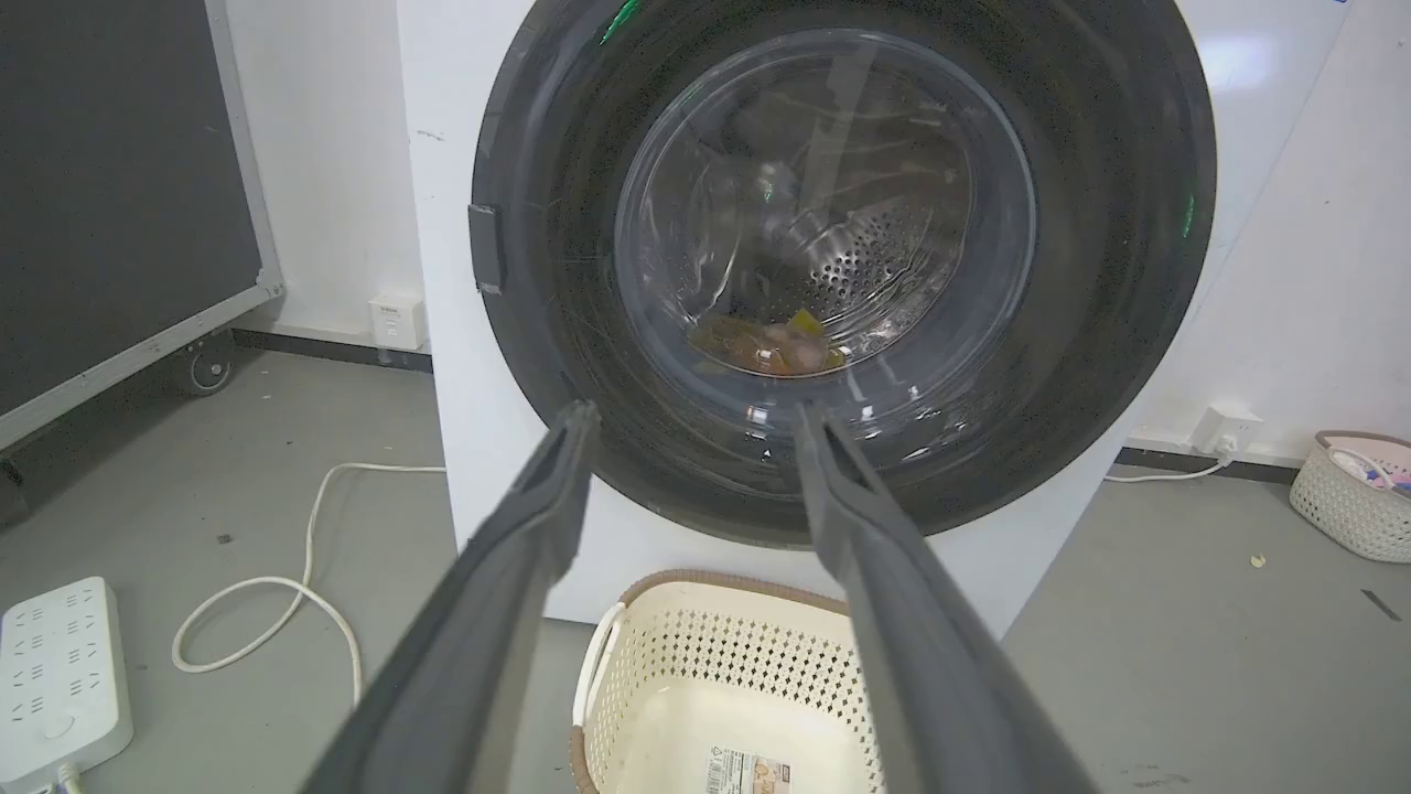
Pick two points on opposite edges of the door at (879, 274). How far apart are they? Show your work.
Actual span ≈ 49.5 cm
Edges: (473, 274), (1199, 274)
Span in the image = 1199 - 473 = 726 px
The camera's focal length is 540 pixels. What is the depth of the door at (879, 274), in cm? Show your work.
Distance from the camera = focal length × actual span / span in the image = 540 × 49.5 / 726 = 36.8 cm
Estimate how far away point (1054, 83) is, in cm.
31.2
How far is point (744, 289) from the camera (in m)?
0.464
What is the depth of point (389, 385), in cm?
108.5
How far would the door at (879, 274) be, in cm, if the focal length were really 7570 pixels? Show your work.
Distance from the camera = focal length × actual span / span in the image = 7570 × 49.5 / 726 = 516.1 cm
